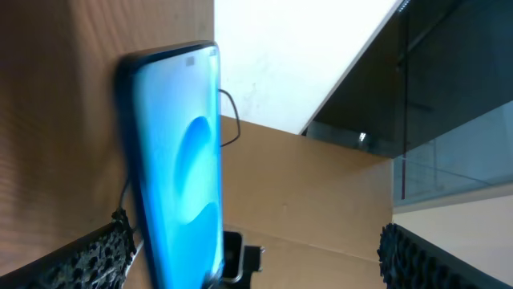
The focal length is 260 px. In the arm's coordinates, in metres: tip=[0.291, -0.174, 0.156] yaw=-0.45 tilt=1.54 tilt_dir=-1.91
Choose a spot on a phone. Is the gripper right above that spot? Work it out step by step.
Phone: at (166, 79)
Where the gripper would land: (162, 214)
Error right in the picture: about 0.046 m
Error up in the picture: about -0.008 m (as if seen from straight overhead; perspective puts the point's pixel above the landing spot)
Picture right, in the arm's axes = (cos(yaw), sin(yaw)) = (cos(-0.45), sin(-0.45)) = (0.900, -0.435)
Picture up, in the arm's axes = (-sin(yaw), cos(yaw)) = (0.435, 0.900)
Move = error right * picture right + error up * picture up = 0.046 * (0.900, -0.435) + (-0.008) * (0.435, 0.900) = (0.038, -0.027) m
Target = tip + move = (0.291, -0.174) + (0.038, -0.027) = (0.329, -0.201) m
Distance to move = sqrt(0.038^2 + (-0.027)^2) = 0.047 m
Lined up (within 0.02 m)? 0.047 >= 0.02, so no
